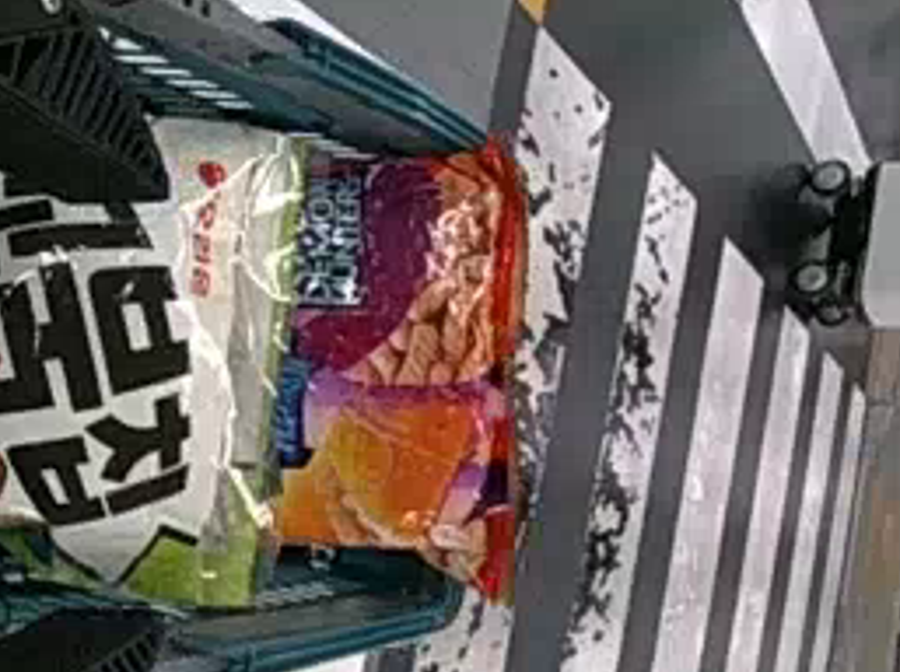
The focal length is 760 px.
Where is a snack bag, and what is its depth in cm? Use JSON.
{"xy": [397, 432], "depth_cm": 27.6}
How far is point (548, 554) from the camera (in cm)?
218.9
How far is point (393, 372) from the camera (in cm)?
27.5
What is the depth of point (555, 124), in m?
1.995
